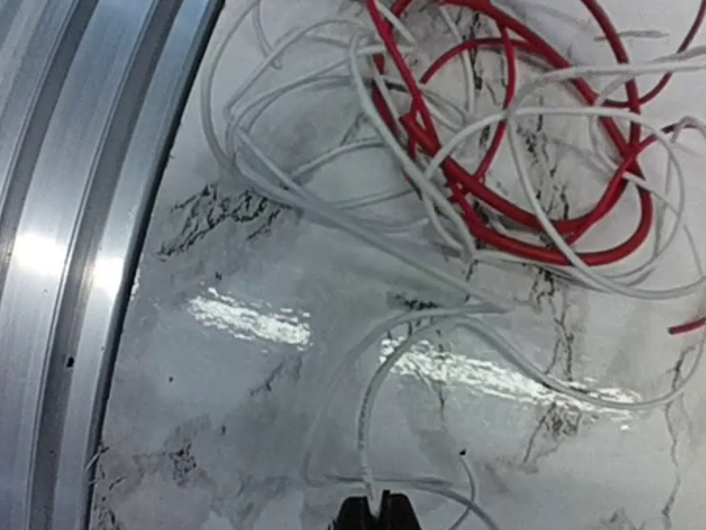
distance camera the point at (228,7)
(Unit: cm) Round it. Its depth is about 14 centimeters.
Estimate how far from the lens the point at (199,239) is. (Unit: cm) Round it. Looks like 13 centimeters.
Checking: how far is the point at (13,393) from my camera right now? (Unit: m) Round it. Estimated at 0.13 meters.
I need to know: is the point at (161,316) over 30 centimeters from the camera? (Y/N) N.
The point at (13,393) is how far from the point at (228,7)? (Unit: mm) About 127 millimeters, straight-line.
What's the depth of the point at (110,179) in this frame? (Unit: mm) Around 137 millimeters.
